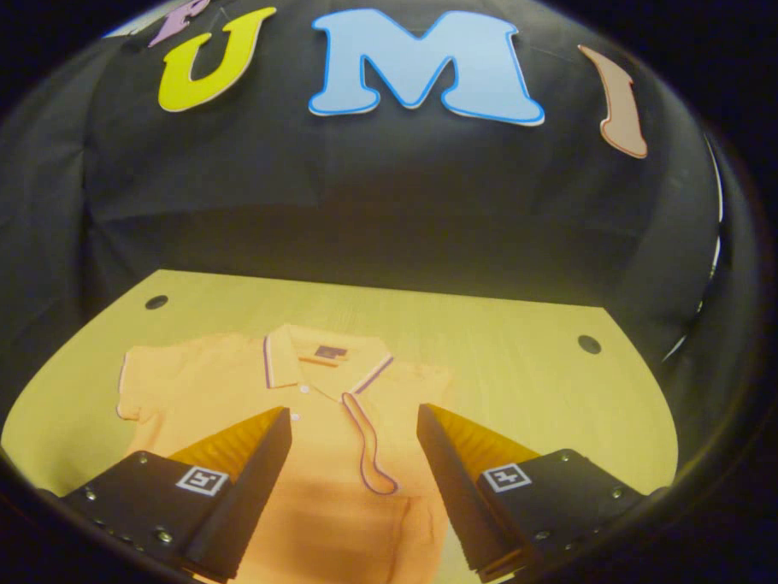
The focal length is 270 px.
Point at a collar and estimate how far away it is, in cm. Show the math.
Position in the image: (357, 357)
Edges: (262, 354), (380, 373)
Size in pixels = √((380 − 262)² + (373 − 354)²) = 120 px
Actual size ≈ 15.3 cm
Depth = focal length × actual size ÷ size in pixels = 270 × 15.3 ÷ 120 = 34.4 cm
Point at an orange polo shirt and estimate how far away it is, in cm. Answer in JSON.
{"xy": [373, 480], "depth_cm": 18.8}
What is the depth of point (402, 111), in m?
0.30
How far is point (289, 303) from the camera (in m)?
0.46
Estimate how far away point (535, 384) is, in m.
0.29
